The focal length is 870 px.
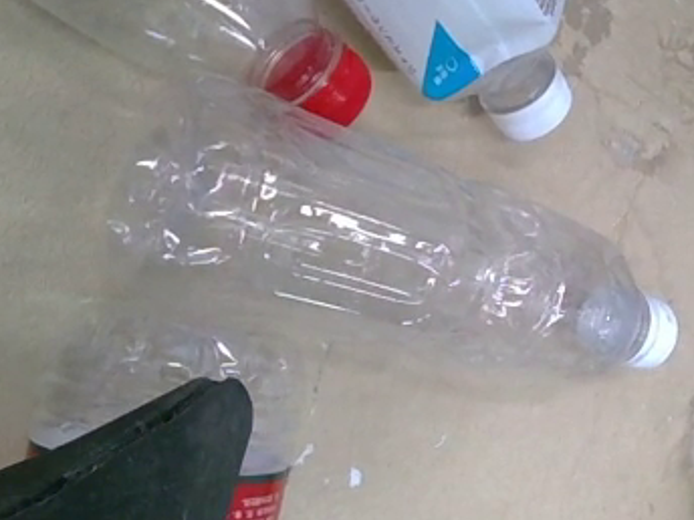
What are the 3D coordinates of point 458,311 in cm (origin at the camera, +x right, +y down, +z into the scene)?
(3.4, 1.5, 25.9)

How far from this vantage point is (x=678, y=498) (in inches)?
15.59

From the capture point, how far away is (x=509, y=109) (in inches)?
11.88

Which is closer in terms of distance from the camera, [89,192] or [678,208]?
[89,192]

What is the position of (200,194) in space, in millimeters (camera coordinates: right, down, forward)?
(-33, -16, 219)

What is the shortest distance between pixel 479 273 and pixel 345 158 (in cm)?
5.5

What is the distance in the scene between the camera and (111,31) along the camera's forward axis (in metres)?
0.24

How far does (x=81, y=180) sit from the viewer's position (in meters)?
0.26

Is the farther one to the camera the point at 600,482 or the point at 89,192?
the point at 600,482

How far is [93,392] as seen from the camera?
22.3 centimetres

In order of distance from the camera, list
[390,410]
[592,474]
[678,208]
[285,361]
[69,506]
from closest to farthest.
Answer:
[69,506]
[285,361]
[390,410]
[592,474]
[678,208]

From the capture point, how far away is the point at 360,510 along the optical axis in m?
0.31

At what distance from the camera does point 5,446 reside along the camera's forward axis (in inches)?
10.05

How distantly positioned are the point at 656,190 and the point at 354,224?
0.21 meters

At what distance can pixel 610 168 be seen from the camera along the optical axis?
368mm

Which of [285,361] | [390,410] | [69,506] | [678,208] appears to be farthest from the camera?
[678,208]

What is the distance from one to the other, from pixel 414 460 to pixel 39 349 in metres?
0.13

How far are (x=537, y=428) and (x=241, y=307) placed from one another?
166 mm

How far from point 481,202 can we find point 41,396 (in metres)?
0.13

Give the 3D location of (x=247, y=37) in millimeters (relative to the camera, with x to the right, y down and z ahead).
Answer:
(-26, -62, 252)

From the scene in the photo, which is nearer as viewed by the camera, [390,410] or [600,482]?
[390,410]

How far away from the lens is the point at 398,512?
317mm

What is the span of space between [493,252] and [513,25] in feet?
0.23
